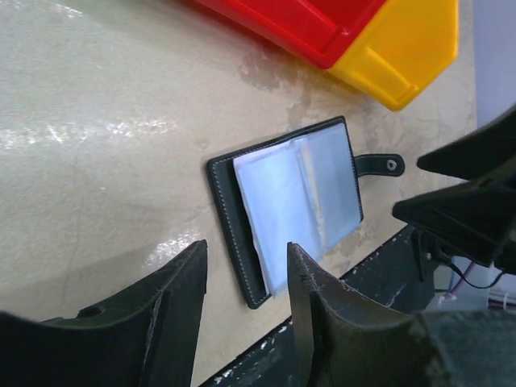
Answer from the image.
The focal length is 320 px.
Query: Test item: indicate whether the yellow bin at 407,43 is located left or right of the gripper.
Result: right
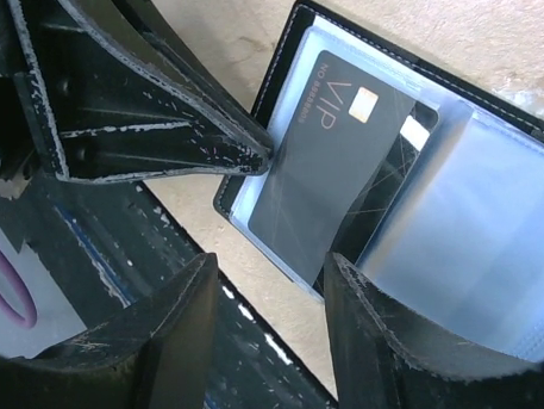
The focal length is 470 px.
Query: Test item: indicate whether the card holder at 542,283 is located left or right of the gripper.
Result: right
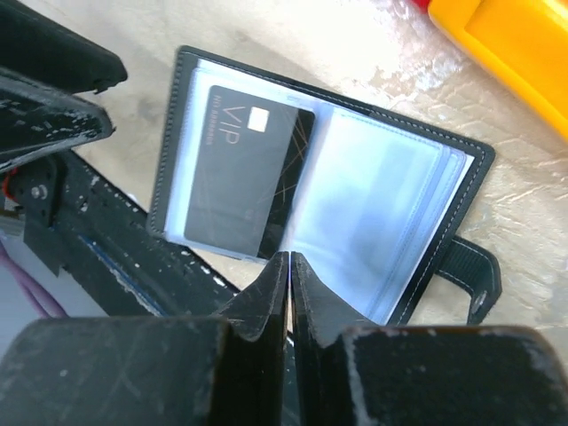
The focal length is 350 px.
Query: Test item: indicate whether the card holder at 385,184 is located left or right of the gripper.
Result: right
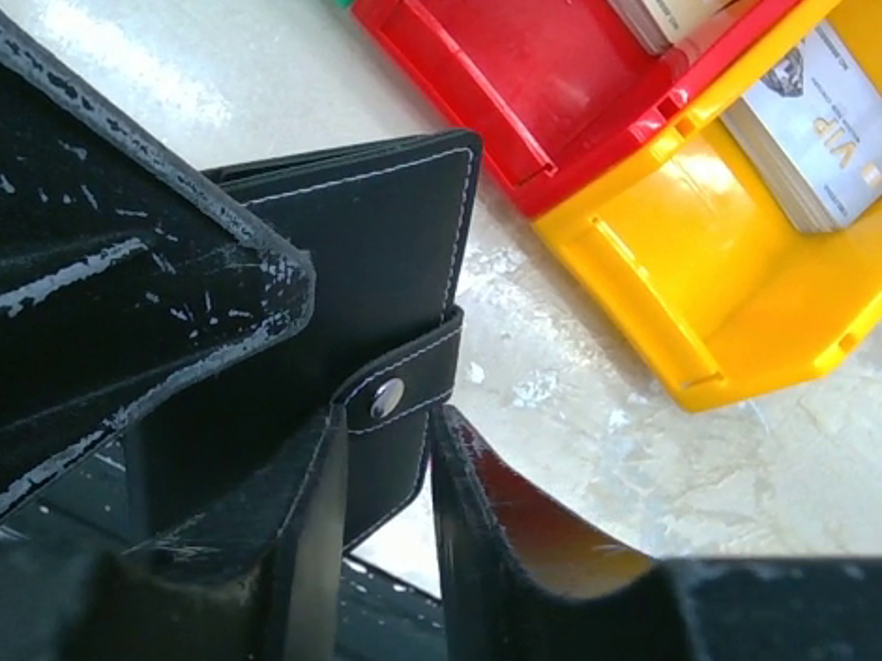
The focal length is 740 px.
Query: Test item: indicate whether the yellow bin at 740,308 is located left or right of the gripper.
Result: right
